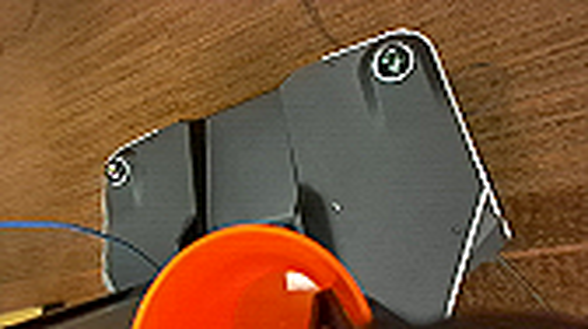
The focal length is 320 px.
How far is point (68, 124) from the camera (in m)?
0.995
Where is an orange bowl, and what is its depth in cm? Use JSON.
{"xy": [236, 271], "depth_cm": 15.2}
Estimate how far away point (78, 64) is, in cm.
99.8
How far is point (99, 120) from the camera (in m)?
0.945
